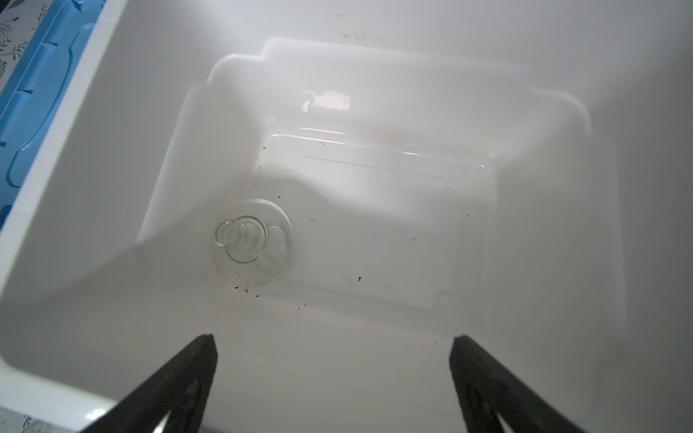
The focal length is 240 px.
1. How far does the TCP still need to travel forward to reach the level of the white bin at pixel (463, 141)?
~19.7 centimeters
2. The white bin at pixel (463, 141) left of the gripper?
No
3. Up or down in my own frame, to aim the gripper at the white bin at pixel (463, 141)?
Up
